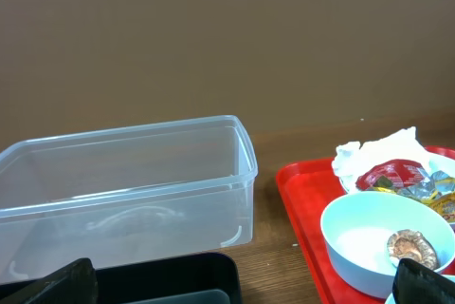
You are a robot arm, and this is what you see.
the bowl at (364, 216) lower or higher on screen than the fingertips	higher
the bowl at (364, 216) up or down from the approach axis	down
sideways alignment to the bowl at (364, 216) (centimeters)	right 13.5
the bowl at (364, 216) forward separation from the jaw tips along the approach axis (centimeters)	22.3
